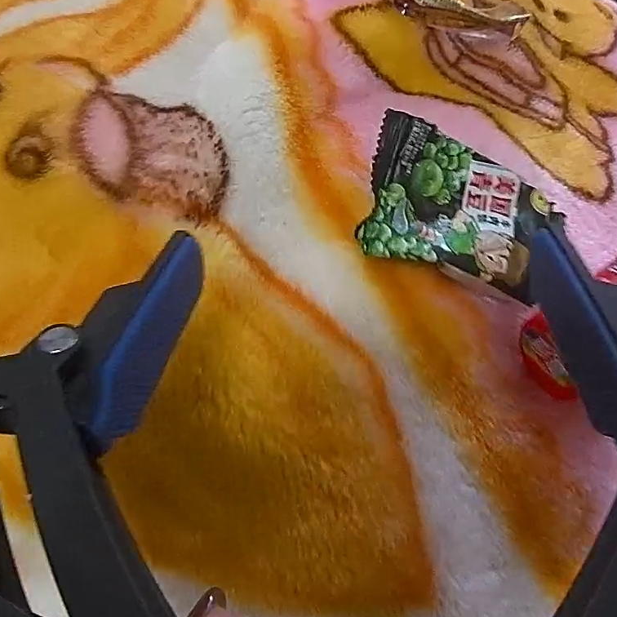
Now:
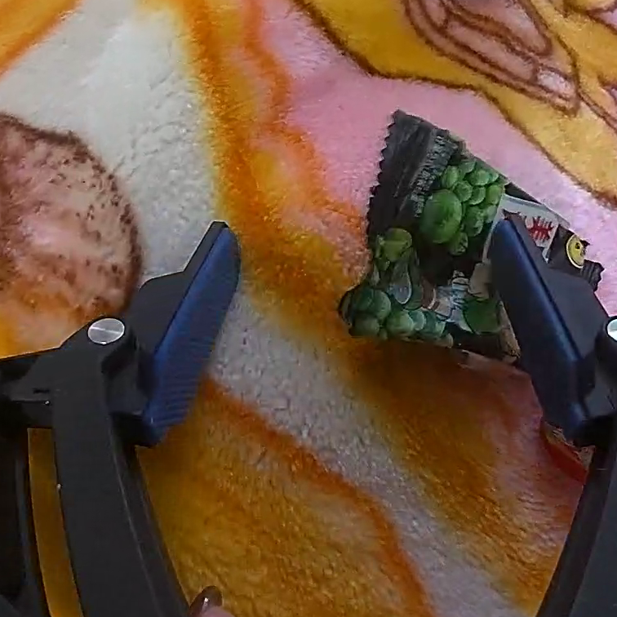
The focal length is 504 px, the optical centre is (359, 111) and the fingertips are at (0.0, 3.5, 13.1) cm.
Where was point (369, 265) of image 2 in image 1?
[375, 207]
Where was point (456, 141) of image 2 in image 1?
[430, 125]
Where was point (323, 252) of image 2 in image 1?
[352, 193]
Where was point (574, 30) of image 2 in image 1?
[568, 70]
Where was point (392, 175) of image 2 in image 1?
[387, 147]
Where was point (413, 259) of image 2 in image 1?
[408, 206]
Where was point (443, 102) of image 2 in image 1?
[448, 112]
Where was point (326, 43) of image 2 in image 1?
[365, 67]
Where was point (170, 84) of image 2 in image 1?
[255, 76]
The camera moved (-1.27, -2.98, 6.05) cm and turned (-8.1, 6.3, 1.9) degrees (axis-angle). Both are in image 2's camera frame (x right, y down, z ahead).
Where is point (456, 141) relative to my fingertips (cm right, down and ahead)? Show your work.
In image 1: (430, 125)
Lens distortion: small
With the camera's turn undone = (430, 125) rotated by (8.1, -6.3, -1.9) degrees = (374, 52)
Shift in y = 52 − 141 = -89 px
Pixels from centre = 52 − 111 = -59 px
Depth = (focal length × move down − pixels from centre × move ahead) ÷ shift = (504 × (-2.98) − (-59) × 6.05) ÷ (-89) = (-1501.92 − (-356.95)) ÷ (-89) = -1144.97 ÷ (-89) = 12.9 cm
Right of the camera = (x − centre x) × depth ÷ focal length = (456 − 359) × 12.9 ÷ 504 = 2.5 cm
Down from the camera = (y − centre y) × depth ÷ focal length = (141 − 111) × 12.9 ÷ 504 = 0.8 cm
From the fingertips = (right, down, depth) − fingertips = (2.5, 0.8, 12.9) − (0.0, 3.5, 13.1) = (2.5, -2.7, -0.2) cm
Between the fingers? no
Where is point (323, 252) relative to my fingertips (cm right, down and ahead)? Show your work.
In image 1: (352, 193)
Lens distortion: small
With the camera's turn undone = (352, 193) rotated by (8.1, -6.3, -1.9) degrees = (298, 122)
Shift in y = 122 − 252 = -130 px
Pixels from centre = 122 − 111 = 11 px
Depth = (focal length × move down − pixels from centre × move ahead) ÷ shift = (504 × (-2.98) − 11 × 6.05) ÷ (-130) = (-1501.92 − 66.55) ÷ (-130) = -1568.47 ÷ (-130) = 12.1 cm
Right of the camera = (x − centre x) × depth ÷ focal length = (323 − 359) × 12.1 ÷ 504 = -0.9 cm
Down from the camera = (y − centre y) × depth ÷ focal length = (252 − 111) × 12.1 ÷ 504 = 3.4 cm
From the fingertips = (right, down, depth) − fingertips = (-0.9, 3.4, 12.1) − (0.0, 3.5, 13.1) = (-0.9, -0.1, -1.0) cm
Between the fingers? yes
